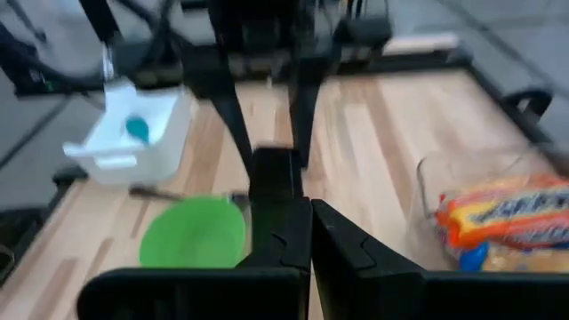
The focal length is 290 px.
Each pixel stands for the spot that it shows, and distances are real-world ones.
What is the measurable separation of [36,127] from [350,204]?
8.351ft

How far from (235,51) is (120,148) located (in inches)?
10.93

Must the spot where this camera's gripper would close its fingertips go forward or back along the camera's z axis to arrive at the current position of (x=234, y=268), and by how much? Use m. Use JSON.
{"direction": "back", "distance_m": 0.073}

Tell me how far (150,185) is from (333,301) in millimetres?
432

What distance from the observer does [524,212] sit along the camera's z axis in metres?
0.24

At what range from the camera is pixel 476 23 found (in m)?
2.82

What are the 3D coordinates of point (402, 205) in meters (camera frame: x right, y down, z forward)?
(0.158, 0.061, 0.387)

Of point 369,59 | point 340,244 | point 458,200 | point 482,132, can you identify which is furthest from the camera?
point 482,132

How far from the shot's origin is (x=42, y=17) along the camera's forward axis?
298.3 centimetres

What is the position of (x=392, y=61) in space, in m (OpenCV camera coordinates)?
(0.239, -0.218, 0.637)

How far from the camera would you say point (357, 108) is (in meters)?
0.55

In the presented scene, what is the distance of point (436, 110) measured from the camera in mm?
526

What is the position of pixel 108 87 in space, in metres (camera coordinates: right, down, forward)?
(-0.322, -0.133, 0.525)

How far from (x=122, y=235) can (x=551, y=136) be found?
0.65m

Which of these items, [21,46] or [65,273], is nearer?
[65,273]

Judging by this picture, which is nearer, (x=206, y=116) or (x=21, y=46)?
(x=206, y=116)

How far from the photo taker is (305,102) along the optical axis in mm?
195

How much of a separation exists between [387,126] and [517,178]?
0.728 feet

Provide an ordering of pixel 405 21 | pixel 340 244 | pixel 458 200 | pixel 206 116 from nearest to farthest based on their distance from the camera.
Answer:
pixel 340 244, pixel 458 200, pixel 206 116, pixel 405 21

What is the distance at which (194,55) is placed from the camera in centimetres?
18.2

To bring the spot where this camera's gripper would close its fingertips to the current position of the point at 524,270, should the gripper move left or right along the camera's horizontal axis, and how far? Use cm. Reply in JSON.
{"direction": "right", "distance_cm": 15.6}

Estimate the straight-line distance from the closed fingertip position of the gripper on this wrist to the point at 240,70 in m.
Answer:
0.13

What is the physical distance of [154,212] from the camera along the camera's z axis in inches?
16.07

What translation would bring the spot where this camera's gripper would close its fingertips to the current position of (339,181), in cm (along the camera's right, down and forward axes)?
(6.9, 1.3, 31.4)

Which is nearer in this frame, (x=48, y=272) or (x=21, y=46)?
(x=48, y=272)

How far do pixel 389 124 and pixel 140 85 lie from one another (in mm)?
420

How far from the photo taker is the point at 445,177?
317 mm
